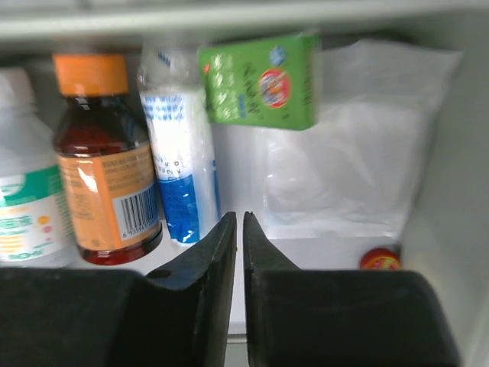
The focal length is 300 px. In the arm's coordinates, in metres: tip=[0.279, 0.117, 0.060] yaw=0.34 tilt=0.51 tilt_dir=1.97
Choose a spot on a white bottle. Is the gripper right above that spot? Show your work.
White bottle: pixel (36, 229)
Spot straight below the gripper: (243, 194)
Gap right in the image ≈ -0.098 m
Gap up in the image ≈ -0.002 m
Image right, in the arm's axes = (cos(yaw), sin(yaw)) = (cos(0.34), sin(0.34)) = (0.943, 0.333)
Image up, in the arm's axes = (-sin(yaw), cos(yaw)) = (-0.333, 0.943)
Move = gap right * image right + gap up * image up = -0.098 * (0.943, 0.333) + (-0.002) * (-0.333, 0.943) = (-0.092, -0.035) m
New position = tip + move = (0.279, 0.117) + (-0.092, -0.035) = (0.187, 0.082) m
Length of the move = sqrt((-0.092)^2 + (-0.035)^2) = 0.098 m
Lined up (within 0.02 m)? 0.098 >= 0.02, so no
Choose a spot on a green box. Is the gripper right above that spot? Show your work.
Green box: pixel (257, 80)
Spot straight below the gripper: (243, 194)
Gap right in the image ≈ 0.008 m
Gap up in the image ≈ 0.066 m
Image right, in the arm's axes = (cos(yaw), sin(yaw)) = (cos(0.34), sin(0.34)) = (0.943, 0.333)
Image up, in the arm's axes = (-sin(yaw), cos(yaw)) = (-0.333, 0.943)
Move = gap right * image right + gap up * image up = 0.008 * (0.943, 0.333) + 0.066 * (-0.333, 0.943) = (-0.014, 0.065) m
New position = tip + move = (0.279, 0.117) + (-0.014, 0.065) = (0.265, 0.182) m
Length of the move = sqrt((-0.014)^2 + 0.065^2) = 0.066 m
Lined up (within 0.02 m)? 0.066 >= 0.02, so no
